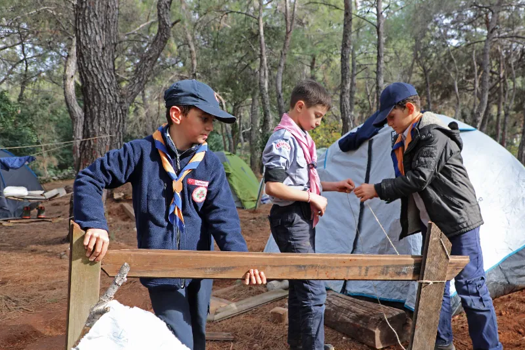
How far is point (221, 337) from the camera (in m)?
3.34
